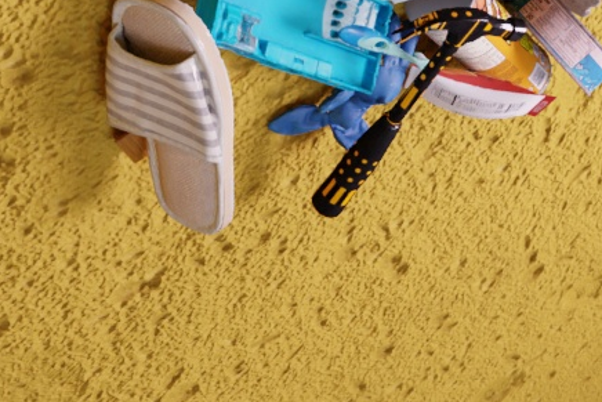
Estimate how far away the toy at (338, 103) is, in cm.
126.3
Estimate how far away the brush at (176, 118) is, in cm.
116.4
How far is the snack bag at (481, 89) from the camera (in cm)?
128.7
